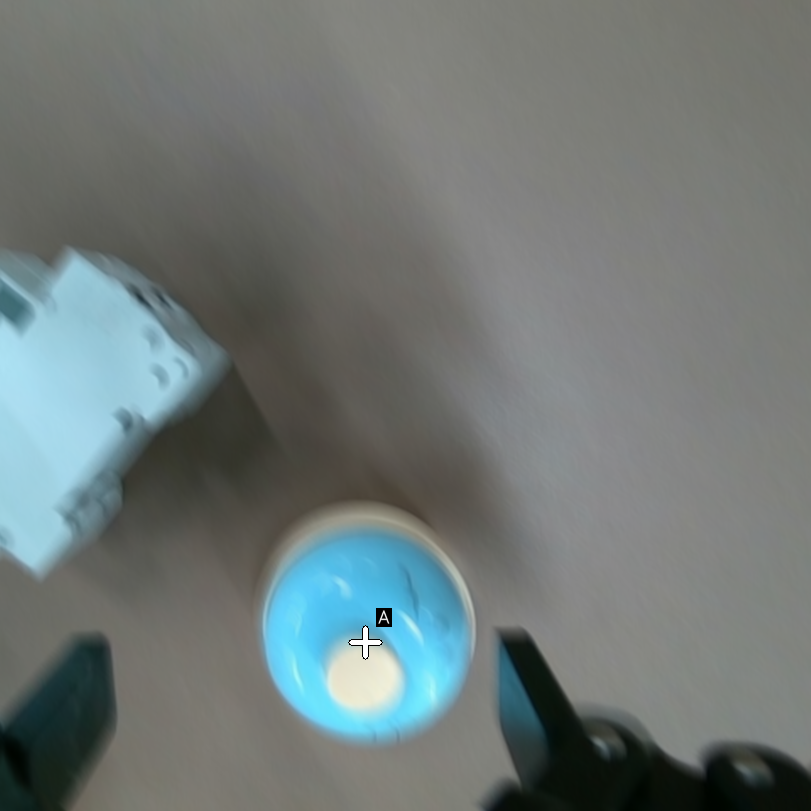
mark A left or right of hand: Right.
